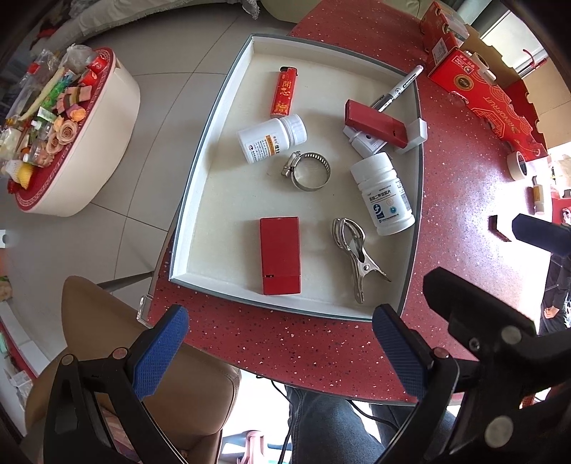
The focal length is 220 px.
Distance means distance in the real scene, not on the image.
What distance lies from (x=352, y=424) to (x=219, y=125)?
1.364ft

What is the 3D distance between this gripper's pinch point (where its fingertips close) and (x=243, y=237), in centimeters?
8.7

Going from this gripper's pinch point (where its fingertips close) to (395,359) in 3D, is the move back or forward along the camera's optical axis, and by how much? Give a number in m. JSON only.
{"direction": "back", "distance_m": 0.054}

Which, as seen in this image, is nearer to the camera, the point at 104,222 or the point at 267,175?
the point at 267,175

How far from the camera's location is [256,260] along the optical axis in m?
0.20

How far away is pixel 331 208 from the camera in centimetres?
20.2

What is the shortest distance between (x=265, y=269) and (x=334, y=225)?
75 millimetres

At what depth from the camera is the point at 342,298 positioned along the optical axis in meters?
0.20

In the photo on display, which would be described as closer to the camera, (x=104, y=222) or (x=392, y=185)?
(x=392, y=185)

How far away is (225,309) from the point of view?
0.21 meters

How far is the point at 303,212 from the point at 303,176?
0.03 m

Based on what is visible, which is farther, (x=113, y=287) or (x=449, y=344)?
(x=113, y=287)

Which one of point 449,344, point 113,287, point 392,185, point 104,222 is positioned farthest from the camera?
point 104,222

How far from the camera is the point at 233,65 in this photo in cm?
16.9

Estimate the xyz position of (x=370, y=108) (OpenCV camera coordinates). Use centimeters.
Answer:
(9.2, -13.6, 17.7)

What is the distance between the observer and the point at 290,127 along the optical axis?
0.17m

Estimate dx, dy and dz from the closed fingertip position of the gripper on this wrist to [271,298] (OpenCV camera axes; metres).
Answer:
(-0.007, 0.013, 0.058)

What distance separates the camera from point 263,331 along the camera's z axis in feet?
0.68

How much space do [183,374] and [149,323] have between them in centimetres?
17.6

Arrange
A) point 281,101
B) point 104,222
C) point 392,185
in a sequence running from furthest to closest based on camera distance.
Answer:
1. point 104,222
2. point 281,101
3. point 392,185

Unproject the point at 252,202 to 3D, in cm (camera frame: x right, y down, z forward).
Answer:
(-2.6, -3.8, 20.0)

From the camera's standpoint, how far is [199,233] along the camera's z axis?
20.0cm

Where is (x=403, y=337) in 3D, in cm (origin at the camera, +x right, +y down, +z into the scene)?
(5.0, 3.8, 7.4)

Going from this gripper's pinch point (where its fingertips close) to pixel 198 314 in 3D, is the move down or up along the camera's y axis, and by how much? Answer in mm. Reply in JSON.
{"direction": "down", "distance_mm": 38}

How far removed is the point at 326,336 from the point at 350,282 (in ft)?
0.20

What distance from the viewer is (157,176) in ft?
2.45

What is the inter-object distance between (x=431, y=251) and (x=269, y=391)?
81.3cm
